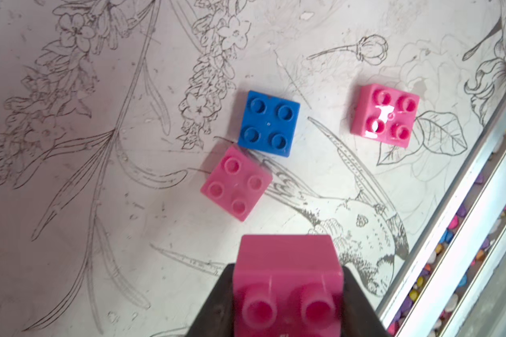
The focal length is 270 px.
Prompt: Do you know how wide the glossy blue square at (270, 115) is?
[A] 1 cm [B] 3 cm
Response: B

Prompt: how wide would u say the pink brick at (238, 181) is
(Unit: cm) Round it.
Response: 3 cm

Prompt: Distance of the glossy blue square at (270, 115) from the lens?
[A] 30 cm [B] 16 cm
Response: B

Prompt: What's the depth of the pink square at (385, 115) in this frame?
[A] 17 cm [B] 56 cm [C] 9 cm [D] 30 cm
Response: A

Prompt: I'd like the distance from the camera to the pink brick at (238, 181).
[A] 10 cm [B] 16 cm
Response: B

